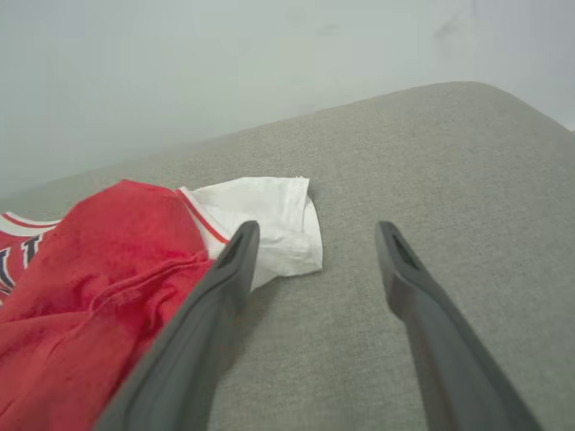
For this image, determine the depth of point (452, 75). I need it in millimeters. 538 mm.
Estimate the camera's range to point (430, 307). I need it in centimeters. 7.1 cm.
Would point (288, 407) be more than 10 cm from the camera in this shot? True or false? True.
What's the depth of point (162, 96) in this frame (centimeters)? 54.2 cm.
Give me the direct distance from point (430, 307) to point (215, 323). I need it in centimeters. 5.4 cm.
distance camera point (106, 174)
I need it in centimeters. 42.4 cm.
